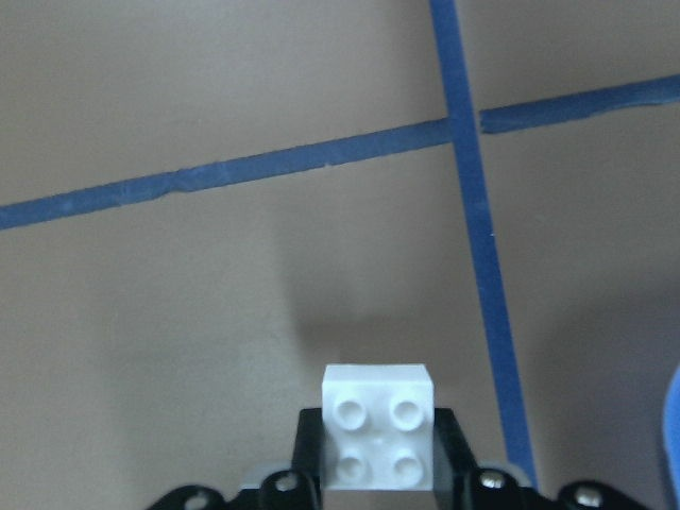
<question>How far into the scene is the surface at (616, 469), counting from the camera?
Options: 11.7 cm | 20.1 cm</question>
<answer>20.1 cm</answer>
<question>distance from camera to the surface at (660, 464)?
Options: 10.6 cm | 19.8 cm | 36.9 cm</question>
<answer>19.8 cm</answer>
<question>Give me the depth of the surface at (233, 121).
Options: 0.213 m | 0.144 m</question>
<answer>0.213 m</answer>
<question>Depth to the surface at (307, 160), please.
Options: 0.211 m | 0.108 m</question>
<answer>0.211 m</answer>
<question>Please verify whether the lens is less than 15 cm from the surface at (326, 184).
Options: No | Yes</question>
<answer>No</answer>
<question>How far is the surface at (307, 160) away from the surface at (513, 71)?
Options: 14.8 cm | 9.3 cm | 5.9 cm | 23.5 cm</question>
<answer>9.3 cm</answer>
